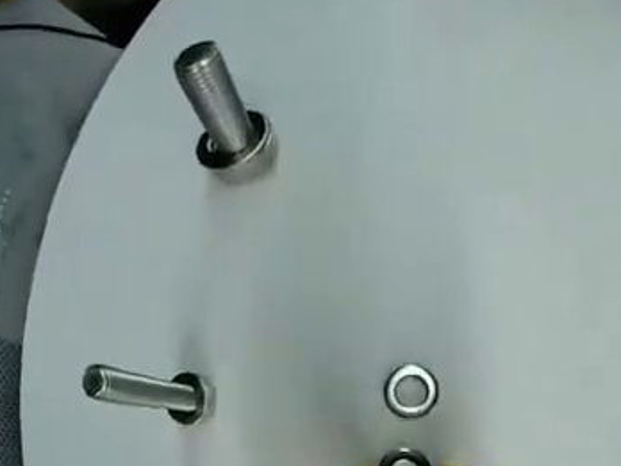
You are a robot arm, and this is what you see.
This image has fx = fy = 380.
**Question:** Does the gap between the lens and the spot at pixel (536, 425) exceed 43 millimeters?
**Answer:** yes

**Question:** Okay, how far behind the spot at pixel (420, 424) does the spot at pixel (298, 59) sit?
**Answer:** 108 millimeters

**Question:** I'm wondering how far the spot at pixel (298, 59) is from the spot at pixel (225, 161).
**Answer:** 100 millimeters

**Question:** please estimate depth for the spot at pixel (489, 225)
**Answer:** 146 millimeters

**Question:** So how far away from us is the spot at pixel (225, 161) in this picture?
**Answer:** 168 millimeters

**Question:** Could you check which is nearer to the camera, the spot at pixel (322, 290) or the spot at pixel (302, 136)?
**Answer:** the spot at pixel (322, 290)

**Question:** What is the Euclidean distance between the spot at pixel (536, 425) and the spot at pixel (420, 424)?
**Answer:** 44 millimeters

